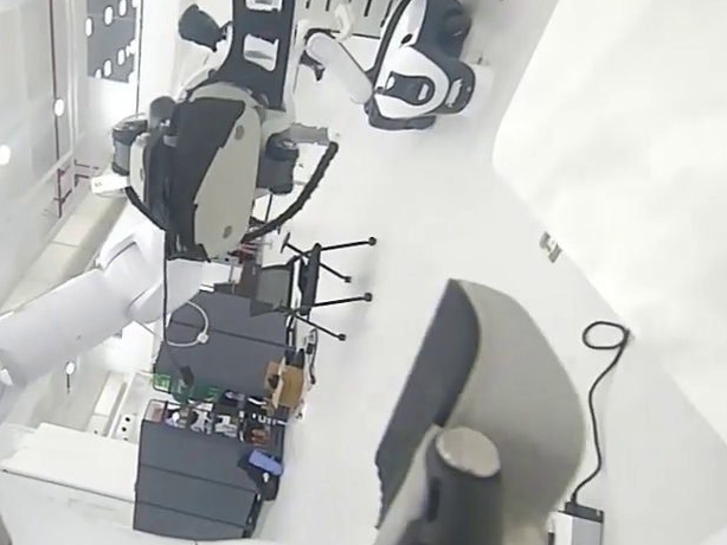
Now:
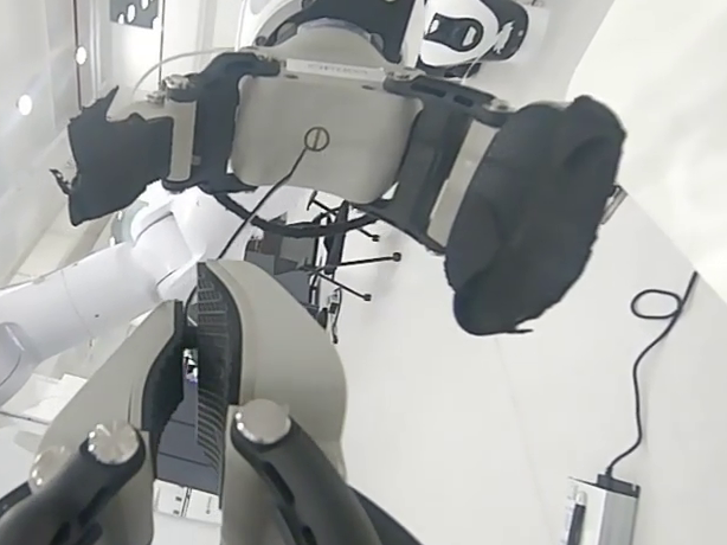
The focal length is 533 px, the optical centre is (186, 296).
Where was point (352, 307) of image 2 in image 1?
[328, 347]
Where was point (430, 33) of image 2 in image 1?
[386, 89]
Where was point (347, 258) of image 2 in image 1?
[320, 299]
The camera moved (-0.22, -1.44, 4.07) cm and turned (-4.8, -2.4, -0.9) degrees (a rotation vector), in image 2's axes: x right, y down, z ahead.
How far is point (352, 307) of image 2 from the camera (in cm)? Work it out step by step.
Match in image 1: (328, 347)
Lens distortion: small
Without the rotation = (328, 347) rotated by (4.8, 2.4, 0.9) degrees = (351, 305)
Parallax in y = 305 − 307 = -2 px, too small to triangulate
Depth by eye ≈ 416.4 cm
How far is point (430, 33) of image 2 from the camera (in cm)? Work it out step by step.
Match in image 1: (386, 89)
Lens distortion: small
Without the rotation = (386, 89) rotated by (4.8, 2.4, 0.9) degrees = (424, 35)
Parallax in x = 424 − 430 = -6 px, too small to triangulate
Depth by eye ≈ 223.0 cm
